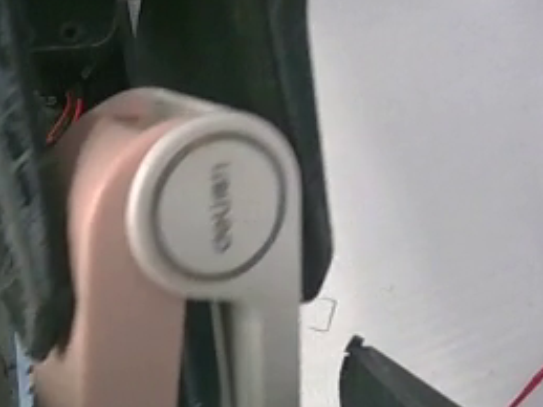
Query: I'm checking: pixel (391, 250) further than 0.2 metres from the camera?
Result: yes
